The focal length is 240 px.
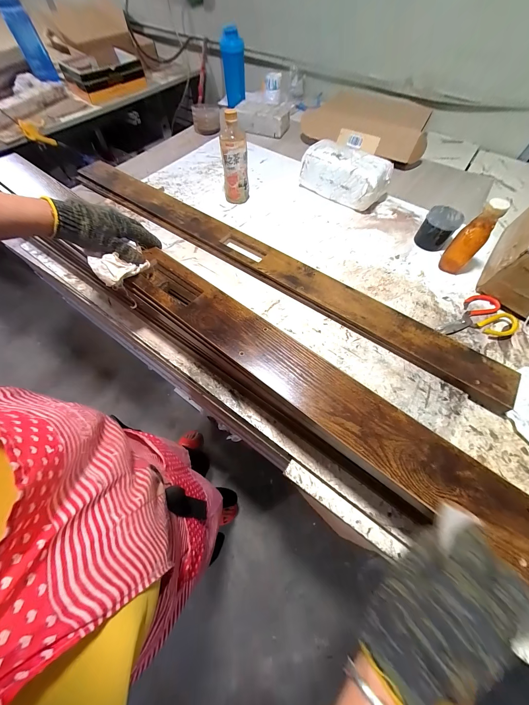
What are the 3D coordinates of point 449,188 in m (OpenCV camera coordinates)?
(0.620, -0.551, 0.816)

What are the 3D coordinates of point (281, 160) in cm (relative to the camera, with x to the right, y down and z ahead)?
(6.1, -68.9, 87.2)

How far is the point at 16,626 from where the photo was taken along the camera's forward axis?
0.427 feet

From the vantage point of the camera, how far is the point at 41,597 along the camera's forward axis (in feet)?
0.472

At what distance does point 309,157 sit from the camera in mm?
697

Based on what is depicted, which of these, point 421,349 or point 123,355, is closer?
point 421,349

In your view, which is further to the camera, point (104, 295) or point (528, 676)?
point (528, 676)

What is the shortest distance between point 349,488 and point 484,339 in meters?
0.452

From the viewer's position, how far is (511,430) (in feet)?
1.479

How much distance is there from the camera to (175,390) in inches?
55.94

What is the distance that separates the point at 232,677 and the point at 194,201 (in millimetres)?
1662

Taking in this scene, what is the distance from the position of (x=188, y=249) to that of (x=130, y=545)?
25.11 inches

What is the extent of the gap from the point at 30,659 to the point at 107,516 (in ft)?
0.254

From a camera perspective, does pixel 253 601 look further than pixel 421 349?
Yes

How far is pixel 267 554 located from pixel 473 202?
1.547 metres

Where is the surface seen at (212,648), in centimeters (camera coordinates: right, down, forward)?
(-20.3, 115.1, 94.7)

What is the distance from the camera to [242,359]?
35.4cm

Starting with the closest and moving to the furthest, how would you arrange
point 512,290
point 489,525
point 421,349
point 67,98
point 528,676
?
point 489,525 < point 421,349 < point 512,290 < point 528,676 < point 67,98

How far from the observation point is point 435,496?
0.276m

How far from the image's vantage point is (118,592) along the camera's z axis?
0.562ft

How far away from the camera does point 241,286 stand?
595mm

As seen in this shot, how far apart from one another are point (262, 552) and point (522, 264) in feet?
4.385

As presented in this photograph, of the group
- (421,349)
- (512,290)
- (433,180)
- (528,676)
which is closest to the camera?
(421,349)
